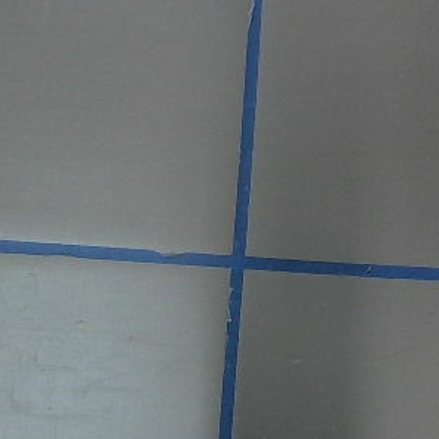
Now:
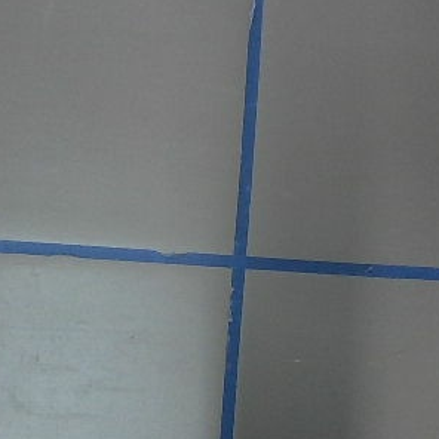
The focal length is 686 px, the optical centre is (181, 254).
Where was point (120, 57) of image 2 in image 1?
[119, 56]
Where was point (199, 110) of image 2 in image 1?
[198, 110]
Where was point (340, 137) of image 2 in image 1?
[339, 137]
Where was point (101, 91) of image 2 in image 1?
[99, 90]
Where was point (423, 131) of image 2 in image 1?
[422, 131]
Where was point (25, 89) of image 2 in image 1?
[23, 89]
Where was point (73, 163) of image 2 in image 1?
[71, 163]
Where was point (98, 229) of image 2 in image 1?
[96, 229]
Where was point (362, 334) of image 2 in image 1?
[361, 334]
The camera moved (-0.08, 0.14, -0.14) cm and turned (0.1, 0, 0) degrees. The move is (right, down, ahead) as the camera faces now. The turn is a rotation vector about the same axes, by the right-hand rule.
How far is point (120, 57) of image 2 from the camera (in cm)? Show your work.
Match in image 1: (119, 56)
Lens distortion: small
Corrected for the turn = (119, 56) rotated by (-0.1, 0, 0) degrees = (119, 57)
Parallax in x = 119 - 120 = -1 px, too small to triangulate
Depth by eye ~ 53.1 cm
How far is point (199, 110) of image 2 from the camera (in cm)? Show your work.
Match in image 1: (198, 110)
Lens distortion: small
Corrected for the turn = (198, 110) rotated by (-0.1, 0, 0) degrees = (198, 111)
Parallax in x = 198 - 199 = -1 px, too small to triangulate
Depth by eye ~ 53.2 cm
